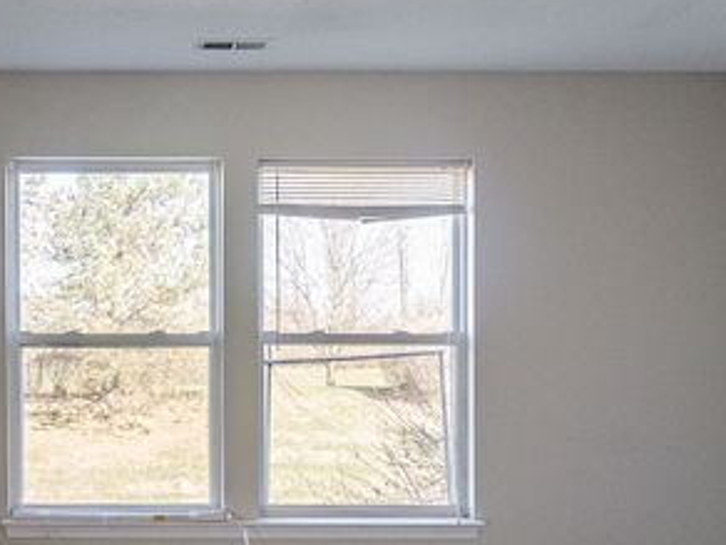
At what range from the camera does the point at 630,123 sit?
4.33 meters

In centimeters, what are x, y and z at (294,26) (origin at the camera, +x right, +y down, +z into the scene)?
(-24, -87, 346)

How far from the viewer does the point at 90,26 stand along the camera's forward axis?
11.1 ft

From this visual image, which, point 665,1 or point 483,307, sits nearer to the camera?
point 665,1

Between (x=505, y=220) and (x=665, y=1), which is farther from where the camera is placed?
(x=505, y=220)

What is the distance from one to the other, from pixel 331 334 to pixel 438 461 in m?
0.72

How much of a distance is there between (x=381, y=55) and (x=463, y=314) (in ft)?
3.84

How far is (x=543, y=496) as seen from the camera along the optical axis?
4.28 m

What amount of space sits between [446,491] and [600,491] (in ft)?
2.09

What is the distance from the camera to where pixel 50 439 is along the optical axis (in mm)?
4096

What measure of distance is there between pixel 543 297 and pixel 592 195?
48 centimetres

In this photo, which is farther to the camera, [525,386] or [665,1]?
[525,386]

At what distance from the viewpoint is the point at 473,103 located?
168 inches

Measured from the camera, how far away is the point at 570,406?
4.31 metres

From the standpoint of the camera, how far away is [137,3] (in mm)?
3139

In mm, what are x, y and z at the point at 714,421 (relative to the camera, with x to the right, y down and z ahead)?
(1467, 627, 4368)

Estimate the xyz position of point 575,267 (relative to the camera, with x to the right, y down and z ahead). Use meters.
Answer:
(0.89, -0.02, 4.31)

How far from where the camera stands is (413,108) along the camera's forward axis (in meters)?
4.25

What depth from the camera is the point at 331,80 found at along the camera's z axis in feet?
13.8

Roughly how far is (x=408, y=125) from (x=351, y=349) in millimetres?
988

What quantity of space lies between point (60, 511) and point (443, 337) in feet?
5.88
